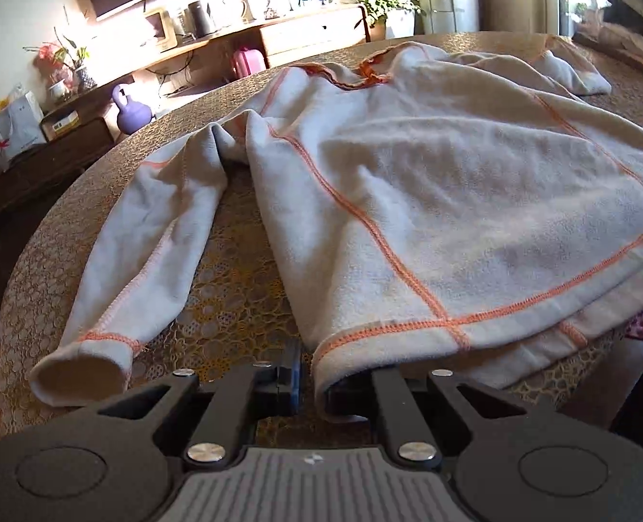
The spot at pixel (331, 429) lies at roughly 13.6 centimeters from the camera.
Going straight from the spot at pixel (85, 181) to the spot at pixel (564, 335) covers 50.7 centimeters.
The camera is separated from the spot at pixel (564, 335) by 13.9 centimeters.
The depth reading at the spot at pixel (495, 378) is 13.2 centimeters.
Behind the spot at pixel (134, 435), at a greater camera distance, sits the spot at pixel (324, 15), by 132.8 centimeters.
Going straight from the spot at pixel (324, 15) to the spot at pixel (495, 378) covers 173.3 centimeters.
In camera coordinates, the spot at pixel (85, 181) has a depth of 38.7 centimeters.
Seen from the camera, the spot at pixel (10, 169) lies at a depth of 132.7 centimeters.
